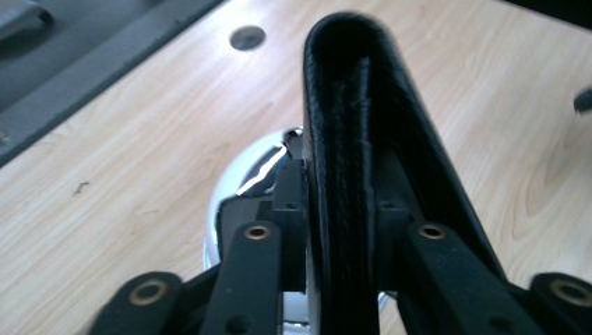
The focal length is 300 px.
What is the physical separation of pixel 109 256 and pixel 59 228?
68 mm

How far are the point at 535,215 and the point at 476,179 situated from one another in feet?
0.182

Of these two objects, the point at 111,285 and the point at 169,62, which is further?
the point at 169,62

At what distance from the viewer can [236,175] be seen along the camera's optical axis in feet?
0.599

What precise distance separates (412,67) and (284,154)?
9.98 inches

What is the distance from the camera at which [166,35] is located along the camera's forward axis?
1.248 meters

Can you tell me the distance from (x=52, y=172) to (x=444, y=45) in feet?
1.579

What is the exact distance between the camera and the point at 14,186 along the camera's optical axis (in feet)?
1.078

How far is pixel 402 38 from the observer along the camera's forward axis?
0.383 meters

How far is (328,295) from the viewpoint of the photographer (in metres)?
0.077

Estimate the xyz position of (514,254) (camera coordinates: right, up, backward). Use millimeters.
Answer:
(185, -74, -255)

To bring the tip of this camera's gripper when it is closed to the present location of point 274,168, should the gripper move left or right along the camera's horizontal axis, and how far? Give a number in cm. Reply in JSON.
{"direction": "left", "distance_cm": 2.3}

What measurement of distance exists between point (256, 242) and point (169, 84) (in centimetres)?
36.4

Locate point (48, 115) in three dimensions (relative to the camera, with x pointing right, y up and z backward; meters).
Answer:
(-0.918, 0.195, -1.111)

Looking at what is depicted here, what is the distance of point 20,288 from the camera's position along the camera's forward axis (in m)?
0.276

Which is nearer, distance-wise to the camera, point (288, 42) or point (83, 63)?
point (288, 42)

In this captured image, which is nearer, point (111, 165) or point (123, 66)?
point (111, 165)

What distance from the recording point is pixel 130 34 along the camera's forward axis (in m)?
1.271

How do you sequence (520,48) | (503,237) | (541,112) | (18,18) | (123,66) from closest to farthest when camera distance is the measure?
1. (503,237)
2. (541,112)
3. (520,48)
4. (123,66)
5. (18,18)

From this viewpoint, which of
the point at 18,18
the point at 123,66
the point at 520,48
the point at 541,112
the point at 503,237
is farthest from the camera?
the point at 18,18

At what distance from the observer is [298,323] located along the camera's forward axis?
169 millimetres

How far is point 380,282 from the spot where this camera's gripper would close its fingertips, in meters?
0.044

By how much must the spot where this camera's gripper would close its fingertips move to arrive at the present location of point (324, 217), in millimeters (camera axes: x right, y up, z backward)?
(-2, -5, 35)

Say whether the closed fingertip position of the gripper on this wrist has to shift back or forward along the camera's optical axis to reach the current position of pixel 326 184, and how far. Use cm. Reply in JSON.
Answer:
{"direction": "back", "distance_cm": 3.3}

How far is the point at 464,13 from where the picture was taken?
0.395 m

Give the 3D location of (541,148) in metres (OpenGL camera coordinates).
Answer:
(0.243, 0.019, -0.298)

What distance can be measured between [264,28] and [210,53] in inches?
3.22
